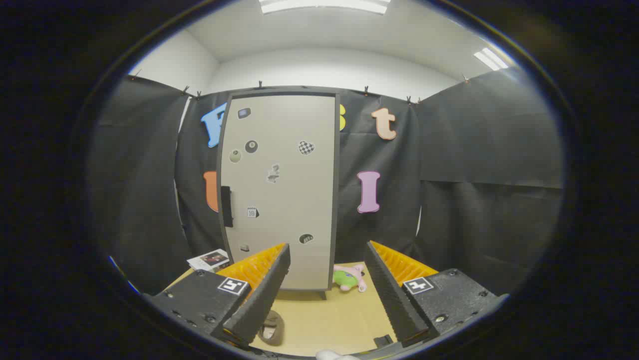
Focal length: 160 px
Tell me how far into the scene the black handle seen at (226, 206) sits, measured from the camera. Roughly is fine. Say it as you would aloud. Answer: forty-five centimetres
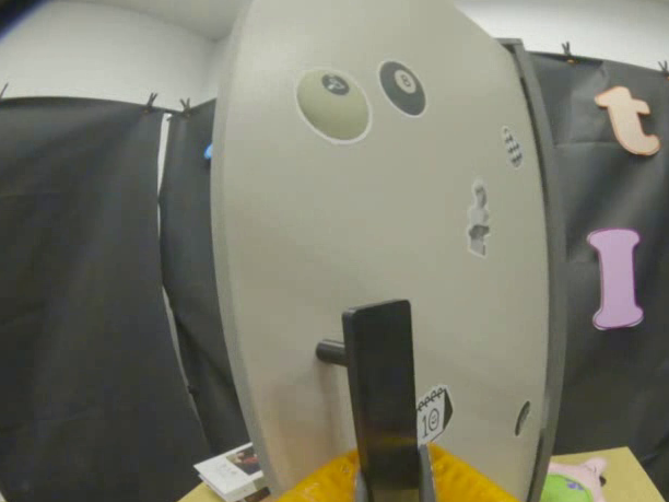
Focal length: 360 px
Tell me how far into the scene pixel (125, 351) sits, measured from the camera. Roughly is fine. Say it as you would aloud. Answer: ninety-eight centimetres
